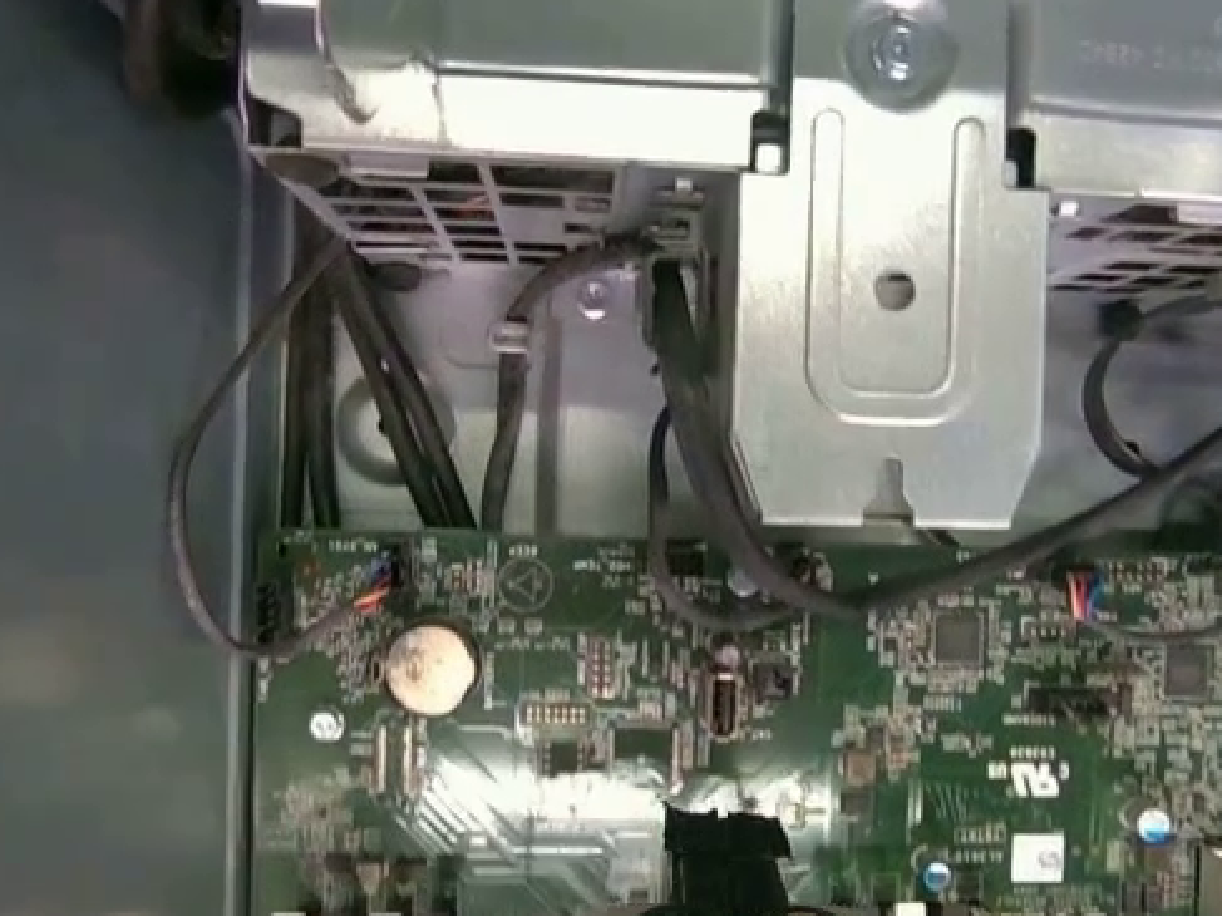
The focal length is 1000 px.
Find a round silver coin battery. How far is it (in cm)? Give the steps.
Location: (432, 661)
Edge pixels: (402, 703), (460, 631)
Apparent span = sqrt((460 - 402)**2 + (703 - 631)**2) = 92 px
Actual span ~ 2.1 cm
Depth = focal length * actual span / apparent span = 1000 * 2.1 / 92 = 22.8 cm
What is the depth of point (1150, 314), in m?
0.235
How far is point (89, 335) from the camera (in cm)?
15.3
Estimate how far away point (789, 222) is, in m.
0.150
